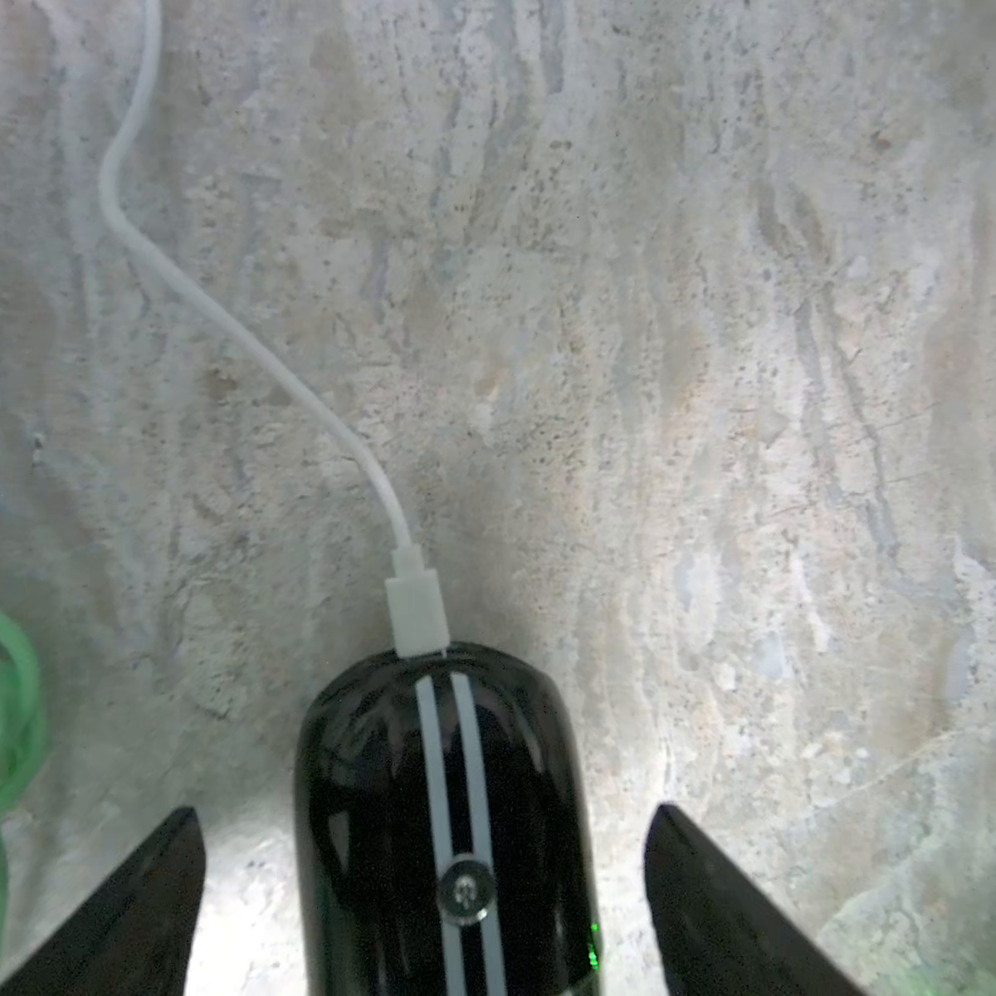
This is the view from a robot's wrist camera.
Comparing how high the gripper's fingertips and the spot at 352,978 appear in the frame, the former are higher.
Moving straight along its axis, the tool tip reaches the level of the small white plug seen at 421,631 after 3.2 cm.
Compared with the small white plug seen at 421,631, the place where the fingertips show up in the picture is lower.
